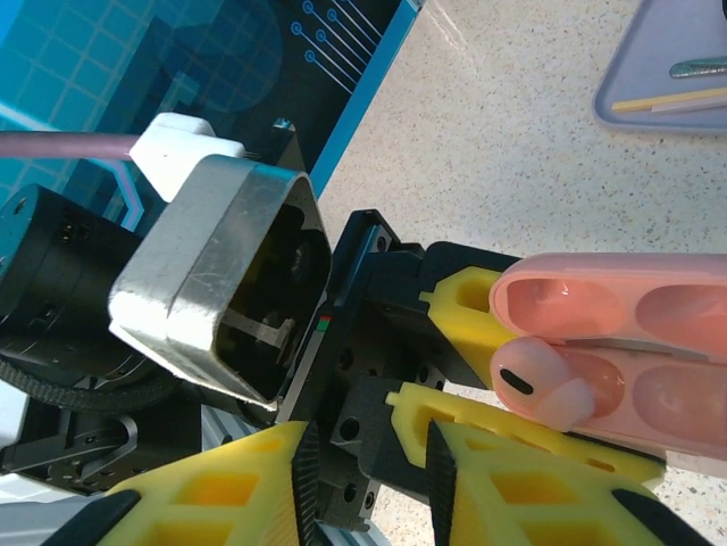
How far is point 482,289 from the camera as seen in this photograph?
0.424 ft

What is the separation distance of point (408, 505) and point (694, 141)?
0.403 metres

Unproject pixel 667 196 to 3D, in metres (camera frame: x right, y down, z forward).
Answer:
(0.248, -0.067, 0.361)

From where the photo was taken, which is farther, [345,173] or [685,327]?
[345,173]

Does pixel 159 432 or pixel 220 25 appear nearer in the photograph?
pixel 159 432

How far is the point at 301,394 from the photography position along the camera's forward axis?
12.8 centimetres

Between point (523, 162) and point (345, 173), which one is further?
point (345, 173)

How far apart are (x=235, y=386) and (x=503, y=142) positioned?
472mm

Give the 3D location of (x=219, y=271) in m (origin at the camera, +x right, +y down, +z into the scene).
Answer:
(-0.025, -0.001, 0.077)

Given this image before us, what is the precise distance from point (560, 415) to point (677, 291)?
35mm

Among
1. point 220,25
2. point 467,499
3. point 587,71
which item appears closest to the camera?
point 467,499

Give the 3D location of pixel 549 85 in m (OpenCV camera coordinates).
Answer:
(0.200, -0.208, 0.479)

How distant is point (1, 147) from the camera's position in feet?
0.380

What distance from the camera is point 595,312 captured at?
0.099m

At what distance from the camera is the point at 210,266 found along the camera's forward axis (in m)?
0.077

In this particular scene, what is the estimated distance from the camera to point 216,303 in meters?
0.074

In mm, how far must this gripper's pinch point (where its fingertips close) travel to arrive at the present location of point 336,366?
39

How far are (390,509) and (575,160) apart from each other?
1.248 ft

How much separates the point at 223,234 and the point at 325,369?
62 mm

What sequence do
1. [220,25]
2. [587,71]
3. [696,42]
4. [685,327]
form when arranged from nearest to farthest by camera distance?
[685,327] → [696,42] → [587,71] → [220,25]

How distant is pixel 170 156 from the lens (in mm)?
108

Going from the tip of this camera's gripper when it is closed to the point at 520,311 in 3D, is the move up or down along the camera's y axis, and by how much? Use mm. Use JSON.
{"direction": "up", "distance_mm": 26}

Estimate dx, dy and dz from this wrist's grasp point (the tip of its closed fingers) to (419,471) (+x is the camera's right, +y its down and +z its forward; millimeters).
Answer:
(12, 12, 13)

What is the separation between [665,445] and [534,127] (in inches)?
17.56

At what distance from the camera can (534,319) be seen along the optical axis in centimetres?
10.8

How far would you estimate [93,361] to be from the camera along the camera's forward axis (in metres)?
0.158

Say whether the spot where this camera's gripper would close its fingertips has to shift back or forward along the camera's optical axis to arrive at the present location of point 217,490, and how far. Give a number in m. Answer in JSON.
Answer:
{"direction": "back", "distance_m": 0.022}
